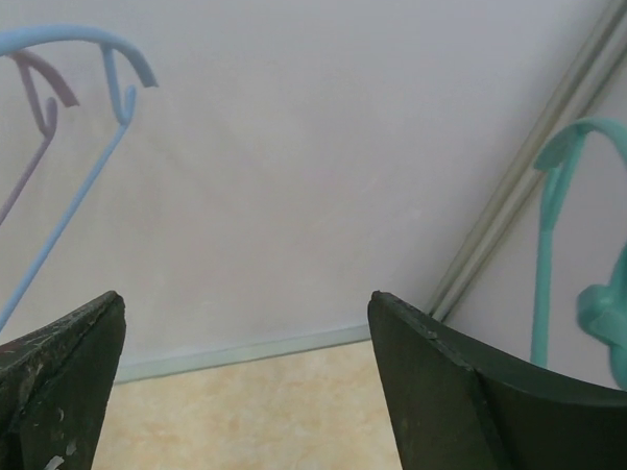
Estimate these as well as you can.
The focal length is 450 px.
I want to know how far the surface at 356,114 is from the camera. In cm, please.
About 42.8 centimetres.
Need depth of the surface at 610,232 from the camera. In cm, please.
About 48.3 centimetres.
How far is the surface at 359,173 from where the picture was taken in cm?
About 48.2 centimetres.
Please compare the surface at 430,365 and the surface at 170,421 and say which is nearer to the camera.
The surface at 430,365.
